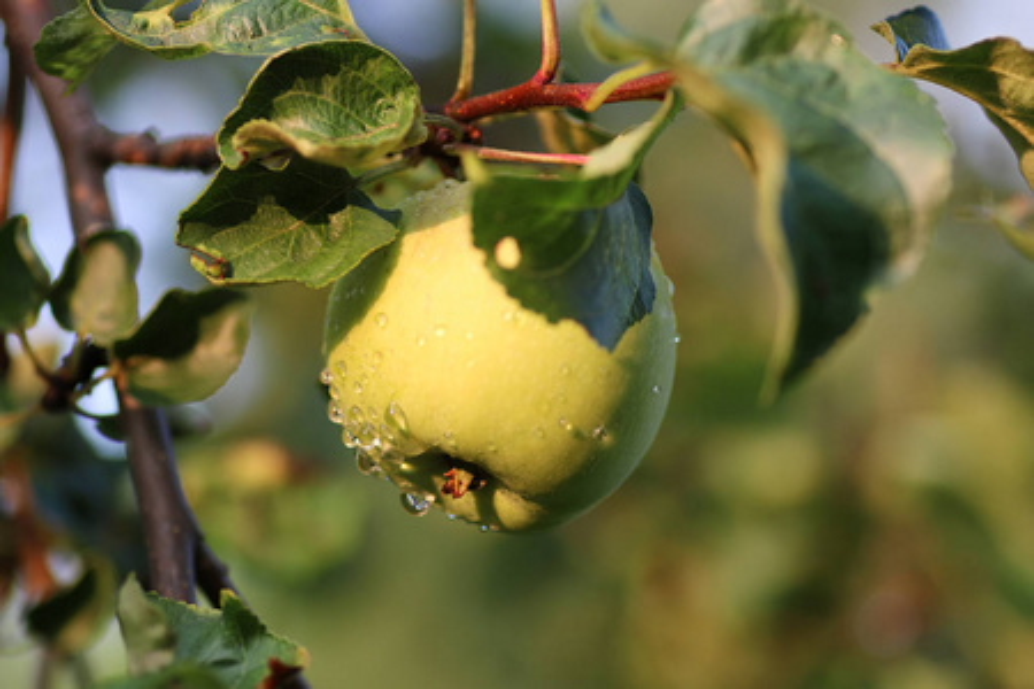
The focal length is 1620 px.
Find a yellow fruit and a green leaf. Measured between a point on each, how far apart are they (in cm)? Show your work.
Yellow fruit: at (485, 380), depth ~ 32.3 cm
Green leaf: at (575, 235), depth ~ 28.8 cm
Offset in the image plane ~ 3.1 cm
Depth offset = 32.3 - 28.8 = 3.5 cm
Straight-line distance = sqrt(offset in the image plane**2 + depth offset**2) = sqrt(3.1**2 + 3.5**2) = 4.7 cm
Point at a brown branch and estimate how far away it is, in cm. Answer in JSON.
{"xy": [557, 97], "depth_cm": 31.7}
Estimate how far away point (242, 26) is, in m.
0.329
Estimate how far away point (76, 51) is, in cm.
35.0
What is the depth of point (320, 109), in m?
0.318
